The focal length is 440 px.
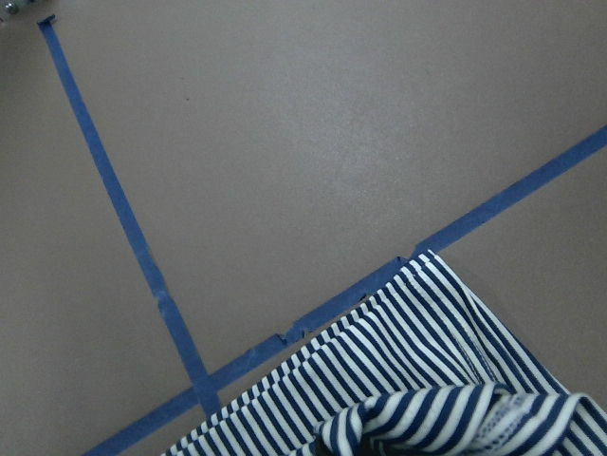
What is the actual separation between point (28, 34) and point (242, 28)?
0.647ft

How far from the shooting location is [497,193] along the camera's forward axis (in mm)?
248

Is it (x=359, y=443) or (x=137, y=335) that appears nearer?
(x=359, y=443)

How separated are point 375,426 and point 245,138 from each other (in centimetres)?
19.1

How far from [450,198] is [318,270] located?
87 mm

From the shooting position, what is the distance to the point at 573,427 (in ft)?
0.621

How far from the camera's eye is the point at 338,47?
1.025 ft

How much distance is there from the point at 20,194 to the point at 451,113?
0.299 metres

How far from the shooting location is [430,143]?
268 mm

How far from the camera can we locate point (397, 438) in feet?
0.650

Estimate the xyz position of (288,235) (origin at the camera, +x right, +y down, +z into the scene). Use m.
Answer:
(-0.009, 0.005, 0.261)

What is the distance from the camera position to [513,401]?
0.196m

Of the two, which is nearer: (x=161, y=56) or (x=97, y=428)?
(x=97, y=428)

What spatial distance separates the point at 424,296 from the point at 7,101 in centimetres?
35.3

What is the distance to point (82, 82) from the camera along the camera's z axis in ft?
1.128

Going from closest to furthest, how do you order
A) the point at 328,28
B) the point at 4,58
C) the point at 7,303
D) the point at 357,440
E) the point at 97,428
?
the point at 357,440 < the point at 97,428 < the point at 7,303 < the point at 328,28 < the point at 4,58

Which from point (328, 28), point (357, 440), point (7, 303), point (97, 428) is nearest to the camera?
point (357, 440)

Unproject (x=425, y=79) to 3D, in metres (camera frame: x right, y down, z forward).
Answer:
(0.079, -0.097, 0.288)

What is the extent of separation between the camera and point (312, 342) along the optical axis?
226 millimetres

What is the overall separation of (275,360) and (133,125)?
19.8 cm

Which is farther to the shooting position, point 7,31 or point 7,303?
point 7,31

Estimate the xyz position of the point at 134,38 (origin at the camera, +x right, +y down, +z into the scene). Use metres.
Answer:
(-0.138, -0.152, 0.353)

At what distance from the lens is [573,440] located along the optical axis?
0.616 ft
